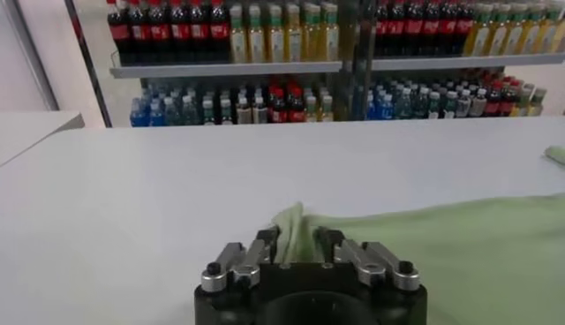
Estimate, in the real 3D scene, the distance from the surface at (14, 99) to the surface at (64, 123). I need it in feet. Digits only.
6.1
What's the camera's distance to the surface at (38, 50), in feet? Digits only.
5.4
Need depth of the surface at (44, 22) from the camera. I need it in feet. Digits only.
5.3
Compare the depth of the surface at (32, 71) and the surface at (27, 297). Which is farther?
surface at (32, 71)
Depth estimate for the surface at (14, 99), please. I need it in feet. Digits only.
5.4
Is the surface at (64, 123) nearer the camera than the surface at (88, 95) is?
Yes.
Distance, the surface at (38, 50) to the surface at (27, 297), in feet? Digits only.
6.8
